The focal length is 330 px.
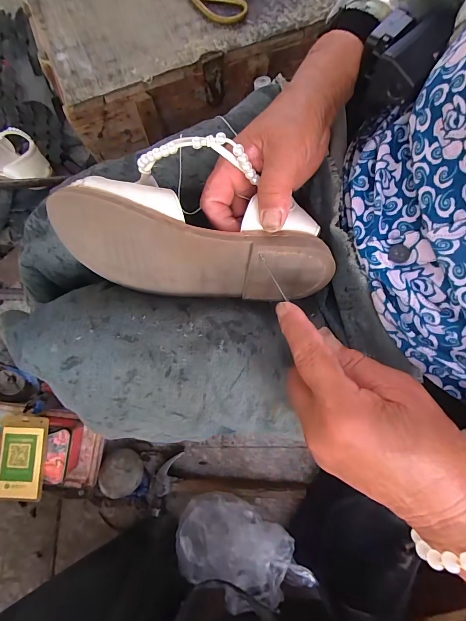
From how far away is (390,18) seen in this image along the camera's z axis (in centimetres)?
20.2

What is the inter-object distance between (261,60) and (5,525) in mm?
893

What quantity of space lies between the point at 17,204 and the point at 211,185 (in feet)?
1.93

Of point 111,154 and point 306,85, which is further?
point 111,154

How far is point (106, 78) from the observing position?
18.00 inches

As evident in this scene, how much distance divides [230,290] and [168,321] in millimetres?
57

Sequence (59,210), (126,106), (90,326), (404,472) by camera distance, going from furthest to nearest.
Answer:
(126,106) > (90,326) > (59,210) > (404,472)

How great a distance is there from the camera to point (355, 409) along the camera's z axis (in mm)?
174

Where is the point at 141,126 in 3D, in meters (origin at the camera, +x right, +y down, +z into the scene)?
(-0.166, -0.337, 0.559)

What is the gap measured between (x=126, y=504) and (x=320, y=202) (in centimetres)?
59.6

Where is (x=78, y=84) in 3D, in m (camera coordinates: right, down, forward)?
(-0.233, -0.342, 0.452)

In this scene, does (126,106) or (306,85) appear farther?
(126,106)

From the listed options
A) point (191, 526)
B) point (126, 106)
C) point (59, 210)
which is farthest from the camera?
point (191, 526)

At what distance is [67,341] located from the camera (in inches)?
9.25

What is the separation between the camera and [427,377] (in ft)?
0.79

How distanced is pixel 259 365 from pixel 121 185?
0.16 m

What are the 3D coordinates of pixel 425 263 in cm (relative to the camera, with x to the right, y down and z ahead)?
(11.8, -3.0, 20.5)

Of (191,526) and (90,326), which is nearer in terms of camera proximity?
(90,326)

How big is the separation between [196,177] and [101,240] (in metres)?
0.10

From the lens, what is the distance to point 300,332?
203 mm

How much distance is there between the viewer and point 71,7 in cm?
45.9

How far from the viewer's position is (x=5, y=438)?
514 mm

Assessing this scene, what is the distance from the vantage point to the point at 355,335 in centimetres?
24.8
